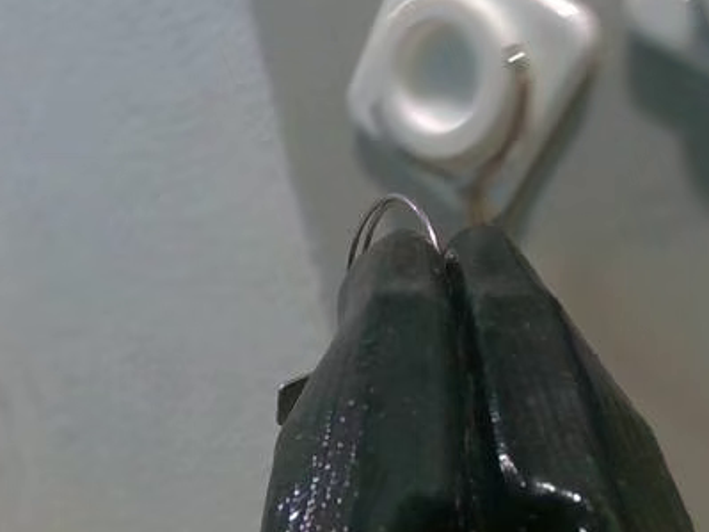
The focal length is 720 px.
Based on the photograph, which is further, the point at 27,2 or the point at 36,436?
the point at 36,436

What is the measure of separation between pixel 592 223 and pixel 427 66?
0.04 meters

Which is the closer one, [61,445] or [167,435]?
[167,435]

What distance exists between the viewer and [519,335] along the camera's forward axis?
0.07 m

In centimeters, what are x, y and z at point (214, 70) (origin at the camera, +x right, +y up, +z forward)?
(-3.9, 5.5, 20.0)

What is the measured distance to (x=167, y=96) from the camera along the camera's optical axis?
21.9cm

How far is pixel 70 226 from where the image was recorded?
283 millimetres

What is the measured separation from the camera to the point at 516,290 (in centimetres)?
7.6

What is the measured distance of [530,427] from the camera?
0.06 metres

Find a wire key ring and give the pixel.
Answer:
(398,214)

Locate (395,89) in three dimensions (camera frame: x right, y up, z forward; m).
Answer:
(0.008, 0.034, 0.139)

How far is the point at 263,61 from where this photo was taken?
184 millimetres

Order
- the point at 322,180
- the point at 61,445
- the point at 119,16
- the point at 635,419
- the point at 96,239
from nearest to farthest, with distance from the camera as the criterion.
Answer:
the point at 635,419 → the point at 322,180 → the point at 119,16 → the point at 96,239 → the point at 61,445

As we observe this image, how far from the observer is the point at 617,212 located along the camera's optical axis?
0.393 feet

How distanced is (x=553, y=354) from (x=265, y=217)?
0.452 feet

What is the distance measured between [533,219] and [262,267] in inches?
3.59

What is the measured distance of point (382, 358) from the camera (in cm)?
6.6

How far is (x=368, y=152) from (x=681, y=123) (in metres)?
0.07
